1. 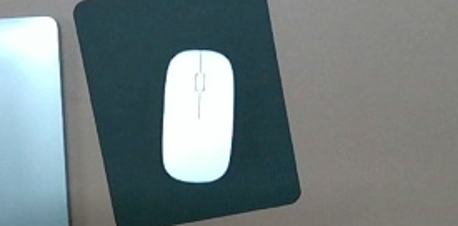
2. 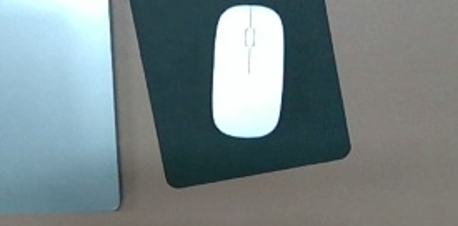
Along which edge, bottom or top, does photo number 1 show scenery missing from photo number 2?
Top.
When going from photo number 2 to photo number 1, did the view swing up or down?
Up.
